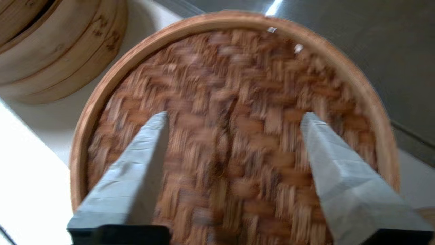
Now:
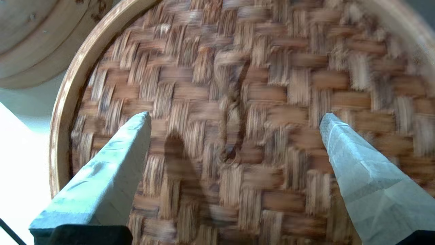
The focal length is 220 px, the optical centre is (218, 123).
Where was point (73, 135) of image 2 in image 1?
[90, 149]
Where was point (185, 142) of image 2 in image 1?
[184, 159]
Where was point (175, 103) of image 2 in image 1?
[178, 127]
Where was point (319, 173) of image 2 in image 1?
[287, 185]
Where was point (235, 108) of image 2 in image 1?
[224, 133]
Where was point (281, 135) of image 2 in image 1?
[258, 157]
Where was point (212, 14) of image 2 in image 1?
[210, 59]
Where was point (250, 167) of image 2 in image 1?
[234, 180]
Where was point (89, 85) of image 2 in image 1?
[107, 109]
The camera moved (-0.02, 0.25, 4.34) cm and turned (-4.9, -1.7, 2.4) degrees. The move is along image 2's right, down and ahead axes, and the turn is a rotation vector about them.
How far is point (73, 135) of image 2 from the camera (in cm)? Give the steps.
In image 1: (90, 149)
Lens distortion: small
Without the rotation = (90, 149) rotated by (4.9, 1.7, -2.4) degrees = (100, 135)
Parallax in x = 100 - 73 = 27 px
Pixels from centre = 100 - 218 = -118 px
Depth = (focal length * move right - pixels from centre * move ahead) / parallax = (220 * (-0.02) - (-118) * 4.34) / 27 = (-4.4 - (-512.12)) / 27 = 507.72 / 27 = 18.8 cm
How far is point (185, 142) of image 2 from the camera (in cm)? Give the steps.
In image 1: (184, 159)
Lens distortion: small
Without the rotation = (184, 159) rotated by (4.9, 1.7, -2.4) degrees = (192, 141)
Parallax in x = 192 - 185 = 7 px, too small to triangulate
Depth by eye: about 15.3 cm
